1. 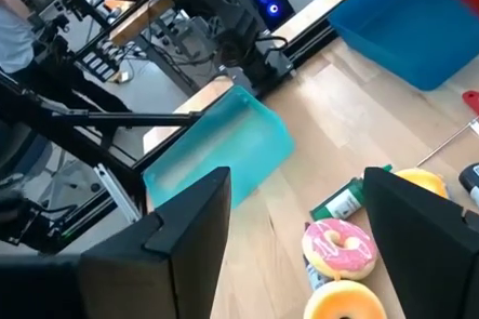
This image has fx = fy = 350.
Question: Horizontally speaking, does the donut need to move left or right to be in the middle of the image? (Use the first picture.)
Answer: Left

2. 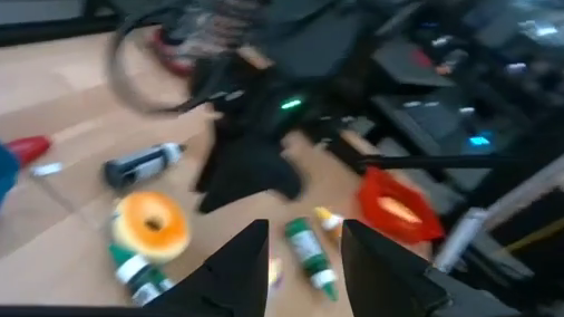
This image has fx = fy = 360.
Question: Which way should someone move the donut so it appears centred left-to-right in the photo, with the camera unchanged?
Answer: Right

